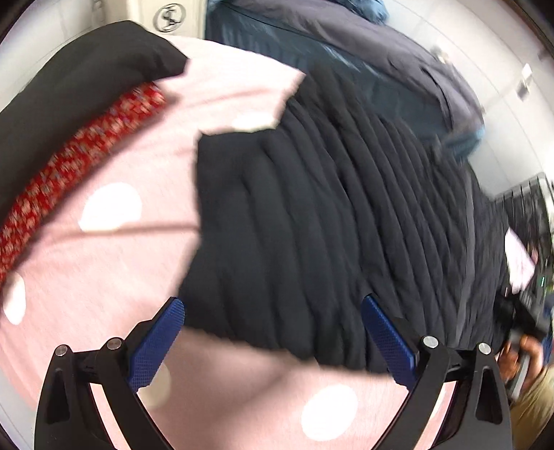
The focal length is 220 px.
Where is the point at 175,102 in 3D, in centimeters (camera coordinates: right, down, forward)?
(-13.9, -17.2, 25.1)

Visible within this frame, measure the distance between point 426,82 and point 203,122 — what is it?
0.705 metres

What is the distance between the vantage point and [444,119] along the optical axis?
520mm

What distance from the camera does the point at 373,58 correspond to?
555 millimetres

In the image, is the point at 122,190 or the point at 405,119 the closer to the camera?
the point at 122,190

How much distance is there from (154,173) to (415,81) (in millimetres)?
771

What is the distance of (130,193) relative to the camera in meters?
0.201

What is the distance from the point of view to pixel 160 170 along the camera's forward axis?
21.6cm

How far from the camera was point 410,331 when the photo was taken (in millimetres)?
72

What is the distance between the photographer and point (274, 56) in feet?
2.797

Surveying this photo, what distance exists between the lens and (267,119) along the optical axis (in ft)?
0.888

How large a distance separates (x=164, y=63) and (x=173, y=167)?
13.5 cm

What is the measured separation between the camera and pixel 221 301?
186 mm

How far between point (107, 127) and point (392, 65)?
2.614ft

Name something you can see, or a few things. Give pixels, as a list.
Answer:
- black cushion [68, 83]
- red patterned band [57, 177]
- black quilted jacket [327, 221]
- dark grey garment [346, 33]

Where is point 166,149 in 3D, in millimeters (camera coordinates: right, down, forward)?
(-127, -89, 226)

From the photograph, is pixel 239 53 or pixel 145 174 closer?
pixel 145 174

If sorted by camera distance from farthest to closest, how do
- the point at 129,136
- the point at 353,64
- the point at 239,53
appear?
the point at 353,64
the point at 239,53
the point at 129,136
